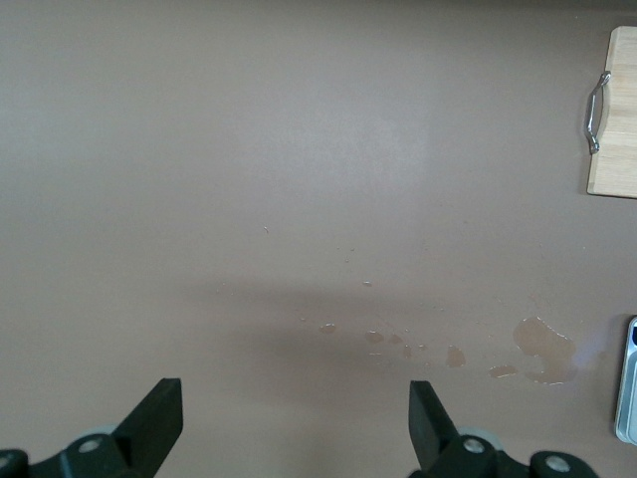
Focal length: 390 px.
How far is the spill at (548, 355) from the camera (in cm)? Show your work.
True size ≈ 11.5 cm
Edges: (535, 316), (558, 382)
Size in pixels = √((558 - 535)² + (382 - 316)²) = 70 px
Distance from the camera = focal length × true size / size in pixels = 390 × 11.5 / 70 = 64.1 cm
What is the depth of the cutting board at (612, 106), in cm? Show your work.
True size ≈ 23.5 cm
Edges: (612, 32), (612, 195)
Size in pixels = 195 - 32 = 163 px
Distance from the camera = focal length × true size / size in pixels = 390 × 23.5 / 163 = 56.2 cm
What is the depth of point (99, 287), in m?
0.625
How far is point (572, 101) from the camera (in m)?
0.568
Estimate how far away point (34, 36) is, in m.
0.590
